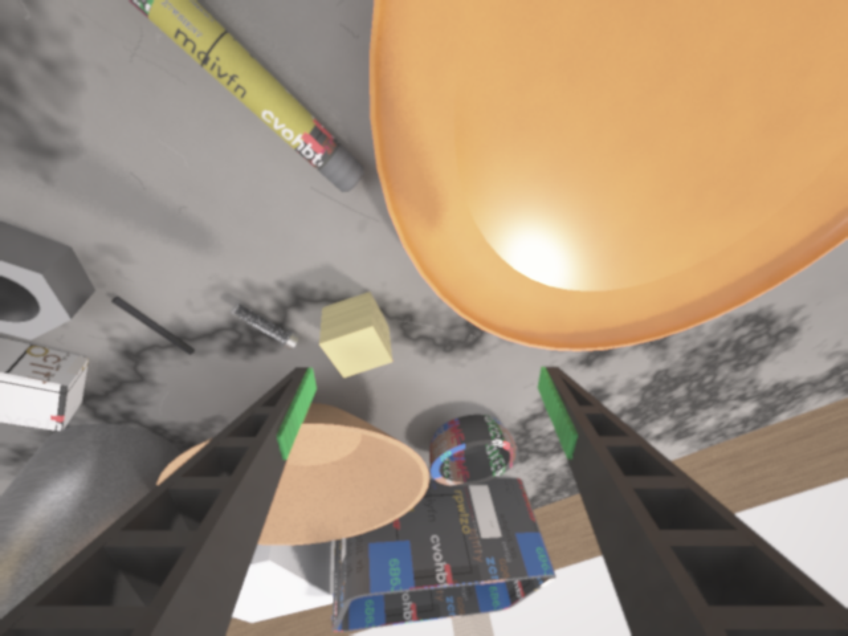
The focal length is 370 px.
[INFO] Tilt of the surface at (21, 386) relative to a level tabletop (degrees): 1
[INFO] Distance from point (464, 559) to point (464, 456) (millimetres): 65
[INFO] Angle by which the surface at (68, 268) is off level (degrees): 90
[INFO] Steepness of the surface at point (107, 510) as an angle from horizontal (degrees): 87
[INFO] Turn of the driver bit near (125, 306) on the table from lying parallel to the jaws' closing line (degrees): 64
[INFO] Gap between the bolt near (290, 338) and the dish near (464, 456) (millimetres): 109
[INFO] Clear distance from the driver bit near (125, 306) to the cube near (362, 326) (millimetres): 60
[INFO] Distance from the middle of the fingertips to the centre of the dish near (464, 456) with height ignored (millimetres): 128
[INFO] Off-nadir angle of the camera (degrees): 42
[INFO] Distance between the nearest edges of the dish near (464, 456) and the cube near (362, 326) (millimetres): 86
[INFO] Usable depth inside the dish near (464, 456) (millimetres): 18
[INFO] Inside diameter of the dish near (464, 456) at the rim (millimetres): 46
